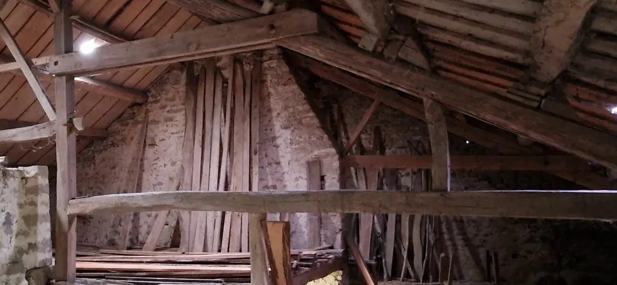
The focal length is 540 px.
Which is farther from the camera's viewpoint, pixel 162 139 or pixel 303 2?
pixel 162 139

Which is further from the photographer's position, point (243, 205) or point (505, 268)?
point (505, 268)

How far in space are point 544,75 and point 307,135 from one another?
4.12 m

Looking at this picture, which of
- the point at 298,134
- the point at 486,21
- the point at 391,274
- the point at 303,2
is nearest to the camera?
the point at 486,21

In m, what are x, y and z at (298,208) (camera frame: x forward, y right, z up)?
(3.56, -0.09, -0.43)

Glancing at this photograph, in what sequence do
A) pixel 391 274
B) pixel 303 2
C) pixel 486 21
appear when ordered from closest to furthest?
pixel 486 21 → pixel 303 2 → pixel 391 274

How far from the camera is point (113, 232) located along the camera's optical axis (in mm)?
7879

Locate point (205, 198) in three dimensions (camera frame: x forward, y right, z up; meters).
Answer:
(3.76, -0.75, -0.40)

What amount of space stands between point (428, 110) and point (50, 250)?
305 centimetres

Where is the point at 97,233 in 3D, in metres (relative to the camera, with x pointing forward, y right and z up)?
(8.03, -3.36, -1.46)

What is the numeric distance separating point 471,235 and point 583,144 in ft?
20.0

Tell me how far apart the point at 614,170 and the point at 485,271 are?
3.73 m

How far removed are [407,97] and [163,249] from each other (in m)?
3.96

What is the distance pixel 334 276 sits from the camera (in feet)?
26.8

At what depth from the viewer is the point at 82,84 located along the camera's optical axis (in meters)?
6.69

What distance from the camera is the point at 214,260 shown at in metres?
5.63

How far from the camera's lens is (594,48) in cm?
331

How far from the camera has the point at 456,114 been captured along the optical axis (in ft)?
26.3

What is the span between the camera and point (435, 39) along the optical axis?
4.29 meters

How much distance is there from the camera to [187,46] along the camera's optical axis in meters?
3.96

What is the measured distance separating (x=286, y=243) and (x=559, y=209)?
1.53 meters

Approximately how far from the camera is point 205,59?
7784mm

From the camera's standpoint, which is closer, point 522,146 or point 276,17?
point 276,17
